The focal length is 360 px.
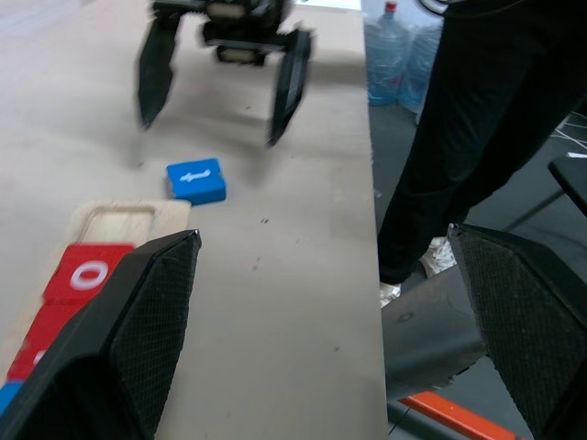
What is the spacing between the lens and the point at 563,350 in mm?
61

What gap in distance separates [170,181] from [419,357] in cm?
28.4

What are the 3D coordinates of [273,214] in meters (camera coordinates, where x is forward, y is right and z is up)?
(0.202, -0.011, 0.003)

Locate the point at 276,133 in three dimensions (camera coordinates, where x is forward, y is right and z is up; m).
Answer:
(0.210, -0.010, 0.051)

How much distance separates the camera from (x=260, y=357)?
14.2cm

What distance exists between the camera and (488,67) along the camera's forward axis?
22.23 inches

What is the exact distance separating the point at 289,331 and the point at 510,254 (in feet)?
0.319

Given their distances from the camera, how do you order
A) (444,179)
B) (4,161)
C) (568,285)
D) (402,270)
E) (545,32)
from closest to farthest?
(568,285) < (4,161) < (545,32) < (444,179) < (402,270)

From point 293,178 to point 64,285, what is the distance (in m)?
0.134

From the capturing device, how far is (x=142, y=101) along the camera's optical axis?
217mm

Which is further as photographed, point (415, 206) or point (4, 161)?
point (415, 206)

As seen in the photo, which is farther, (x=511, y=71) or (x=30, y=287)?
(x=511, y=71)

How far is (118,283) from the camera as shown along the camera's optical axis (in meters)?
0.069

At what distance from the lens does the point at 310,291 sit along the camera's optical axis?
0.548 feet

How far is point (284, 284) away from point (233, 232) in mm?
42

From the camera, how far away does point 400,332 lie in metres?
0.368

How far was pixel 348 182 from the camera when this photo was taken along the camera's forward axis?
228 millimetres

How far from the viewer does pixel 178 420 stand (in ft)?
0.408

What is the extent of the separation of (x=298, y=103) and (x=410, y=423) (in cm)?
76.9

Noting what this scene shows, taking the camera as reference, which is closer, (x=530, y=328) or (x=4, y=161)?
(x=530, y=328)

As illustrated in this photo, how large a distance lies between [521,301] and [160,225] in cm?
16.3

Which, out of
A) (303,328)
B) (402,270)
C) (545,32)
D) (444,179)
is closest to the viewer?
(303,328)

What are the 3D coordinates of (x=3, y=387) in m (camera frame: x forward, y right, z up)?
(0.120, -0.098, -0.057)
